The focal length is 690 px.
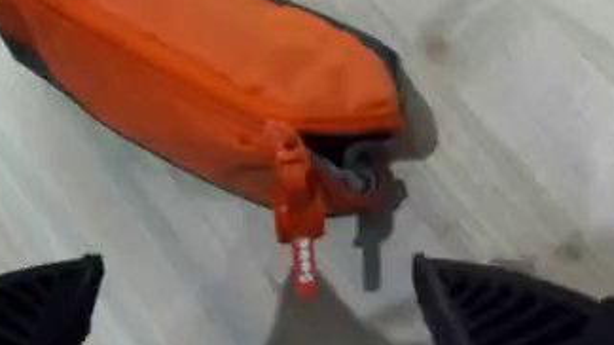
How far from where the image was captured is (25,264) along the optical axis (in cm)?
38.4

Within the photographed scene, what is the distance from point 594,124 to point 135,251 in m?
0.225

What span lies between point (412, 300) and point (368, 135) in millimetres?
86

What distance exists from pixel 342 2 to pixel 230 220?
0.381 feet

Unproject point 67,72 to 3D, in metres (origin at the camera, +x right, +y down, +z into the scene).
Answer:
(-0.102, -0.042, 0.290)

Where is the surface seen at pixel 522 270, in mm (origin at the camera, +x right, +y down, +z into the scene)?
(88, 41, 292)

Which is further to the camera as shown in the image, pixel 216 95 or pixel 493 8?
pixel 493 8

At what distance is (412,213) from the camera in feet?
1.015

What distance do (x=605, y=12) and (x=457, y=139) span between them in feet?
0.243

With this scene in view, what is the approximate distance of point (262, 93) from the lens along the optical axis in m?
0.246

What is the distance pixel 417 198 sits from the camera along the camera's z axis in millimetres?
309

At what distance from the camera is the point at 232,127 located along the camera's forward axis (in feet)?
0.826

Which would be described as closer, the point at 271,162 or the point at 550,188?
the point at 271,162

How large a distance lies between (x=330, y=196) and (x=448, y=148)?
0.220 feet

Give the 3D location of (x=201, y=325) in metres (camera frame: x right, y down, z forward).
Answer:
(-0.053, 0.077, 0.343)

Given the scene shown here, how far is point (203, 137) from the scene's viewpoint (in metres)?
0.260

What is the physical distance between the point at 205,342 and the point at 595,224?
18.6 cm

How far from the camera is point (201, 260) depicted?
345 millimetres

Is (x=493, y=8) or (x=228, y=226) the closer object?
(x=493, y=8)

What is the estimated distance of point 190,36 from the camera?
25.5 centimetres

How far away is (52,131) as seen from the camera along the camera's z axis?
0.382 meters

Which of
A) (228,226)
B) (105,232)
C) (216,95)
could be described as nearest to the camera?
(216,95)

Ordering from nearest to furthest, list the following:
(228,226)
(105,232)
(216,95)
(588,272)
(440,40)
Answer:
(216,95) → (588,272) → (440,40) → (228,226) → (105,232)
